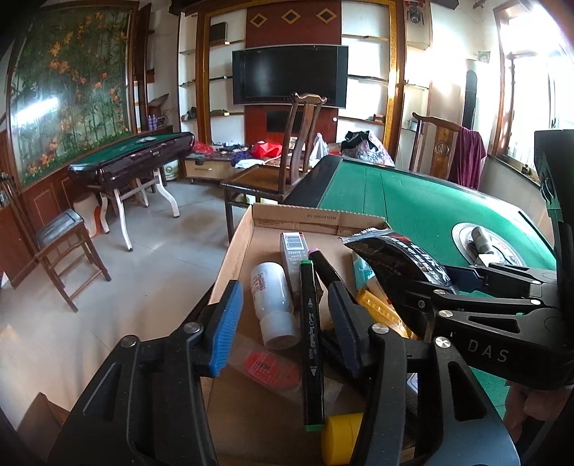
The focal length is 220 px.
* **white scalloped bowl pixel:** no white scalloped bowl visible
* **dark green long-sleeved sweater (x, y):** not in view
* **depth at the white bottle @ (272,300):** 6.9 inches
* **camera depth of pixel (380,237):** 6.1 inches
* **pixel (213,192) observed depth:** 89.5 inches
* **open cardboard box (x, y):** (308,219)
